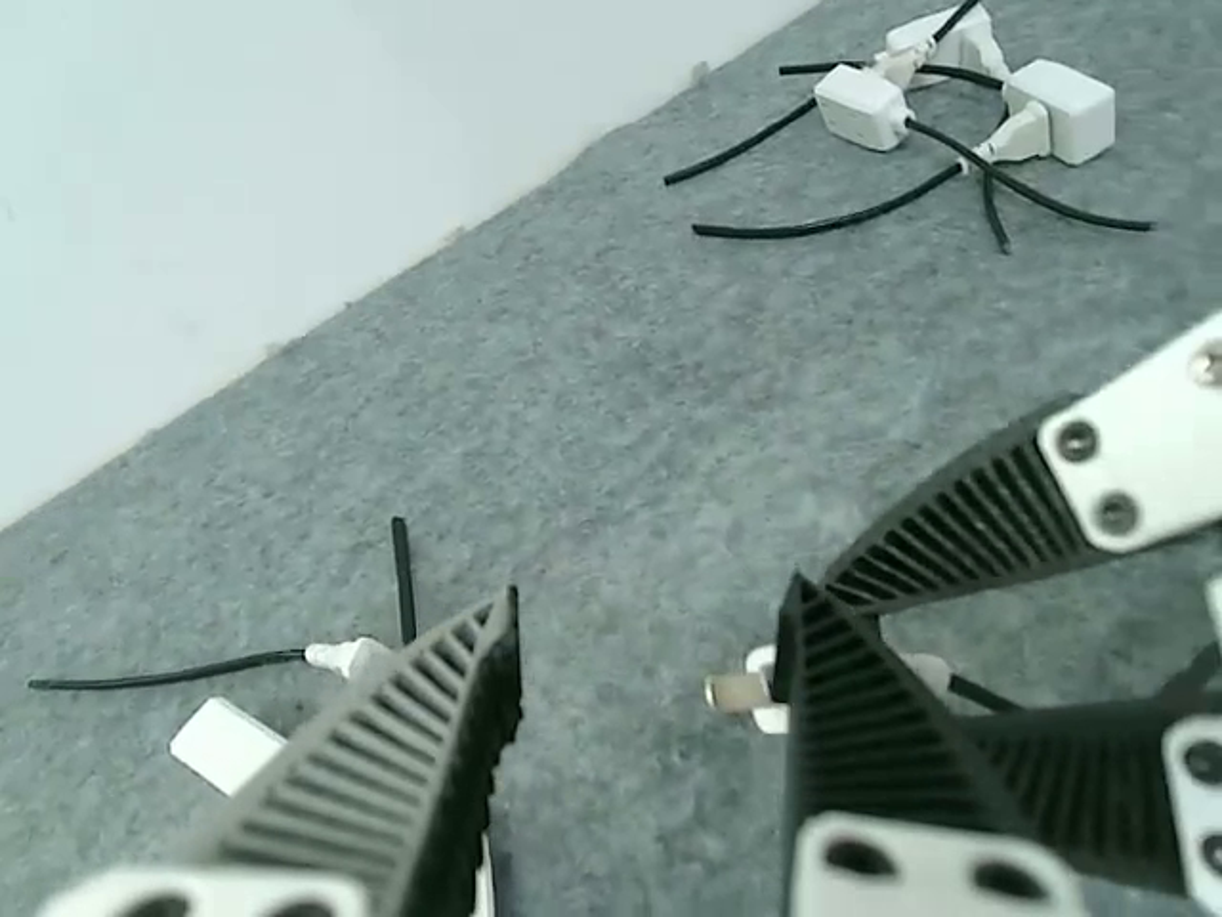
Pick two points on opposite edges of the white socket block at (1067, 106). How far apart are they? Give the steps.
True span: about 5.2 cm
Endpoints: (1027, 66), (1108, 147)
Span in pixels = sqrt((1108 - 1027)^2 + (147 - 66)^2) = 115 px
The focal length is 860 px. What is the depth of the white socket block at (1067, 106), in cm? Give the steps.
Depth = focal length * true span / span in pixels = 860 * 5.2 / 115 = 38.9 cm
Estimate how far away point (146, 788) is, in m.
0.29
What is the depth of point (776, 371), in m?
0.34
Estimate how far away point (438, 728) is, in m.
0.09
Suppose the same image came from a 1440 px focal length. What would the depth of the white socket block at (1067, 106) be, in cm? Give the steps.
Depth = focal length * true span / span in pixels = 1440 * 5.2 / 115 = 65.1 cm
